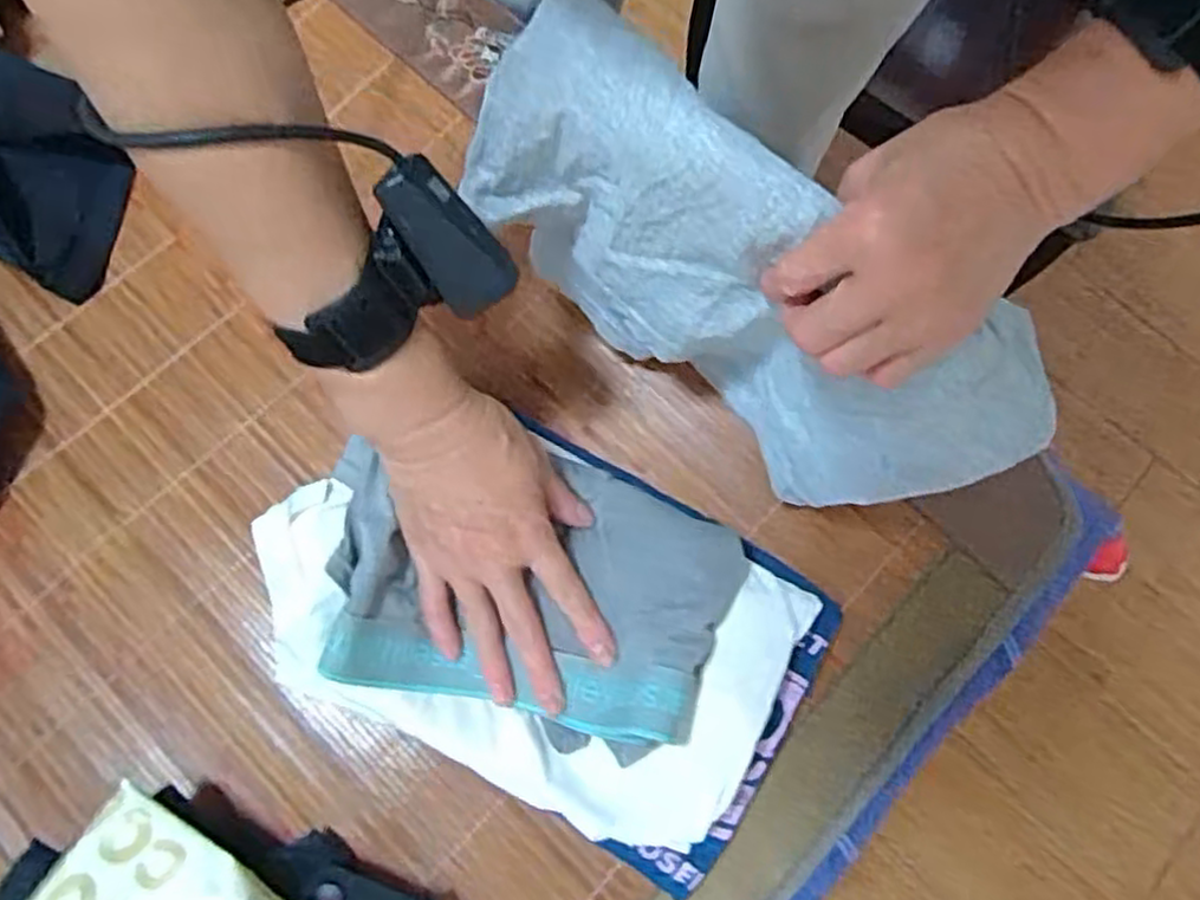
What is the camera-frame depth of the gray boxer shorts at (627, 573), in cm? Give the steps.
Edge pixels: (333, 472), (747, 576)
Real span parallel to the image plane ≈ 23.6 cm
Span in pixels = √((747 − 333)² + (576 − 472)²) = 427 px
Focal length ≈ 840 px
Depth = focal length × real span ÷ span in pixels = 840 × 23.6 ÷ 427 = 46.4 cm
